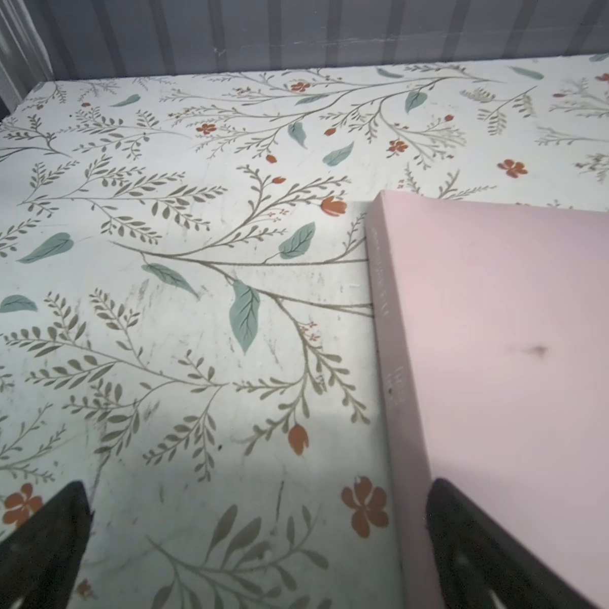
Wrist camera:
Is 80mm more than the distance from the fingertips to the folder at 559,369?
A) No
B) Yes
Answer:
A
